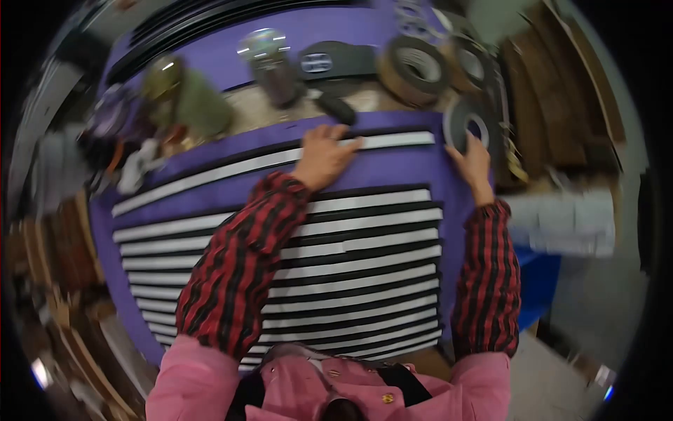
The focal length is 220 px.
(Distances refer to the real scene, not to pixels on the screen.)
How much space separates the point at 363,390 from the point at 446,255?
0.358 meters

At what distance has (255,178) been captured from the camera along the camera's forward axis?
386 mm

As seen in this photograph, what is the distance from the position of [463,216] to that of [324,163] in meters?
0.320

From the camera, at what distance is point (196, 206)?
15.06 inches

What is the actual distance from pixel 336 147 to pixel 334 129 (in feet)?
0.113

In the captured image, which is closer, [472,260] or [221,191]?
[472,260]

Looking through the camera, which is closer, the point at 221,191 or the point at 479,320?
the point at 479,320

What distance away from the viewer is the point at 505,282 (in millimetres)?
222

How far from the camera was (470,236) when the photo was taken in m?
0.303

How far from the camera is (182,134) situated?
0.378 m

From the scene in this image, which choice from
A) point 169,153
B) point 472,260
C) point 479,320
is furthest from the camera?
point 169,153

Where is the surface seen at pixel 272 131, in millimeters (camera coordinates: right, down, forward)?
(-100, -170, 374)

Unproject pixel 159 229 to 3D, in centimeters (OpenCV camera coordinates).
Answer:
(-37.2, 1.7, 37.6)

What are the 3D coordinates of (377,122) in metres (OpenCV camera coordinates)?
(0.098, -0.188, 0.368)

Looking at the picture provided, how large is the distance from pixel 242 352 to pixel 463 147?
0.491 m

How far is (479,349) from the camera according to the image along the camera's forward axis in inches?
7.14

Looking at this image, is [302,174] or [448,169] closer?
[302,174]

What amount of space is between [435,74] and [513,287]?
1.324 ft

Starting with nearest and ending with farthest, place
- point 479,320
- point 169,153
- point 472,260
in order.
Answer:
point 479,320
point 472,260
point 169,153

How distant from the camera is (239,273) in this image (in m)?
0.227

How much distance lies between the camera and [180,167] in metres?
0.361

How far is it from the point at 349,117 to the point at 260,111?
0.176 metres

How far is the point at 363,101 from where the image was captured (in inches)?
14.66
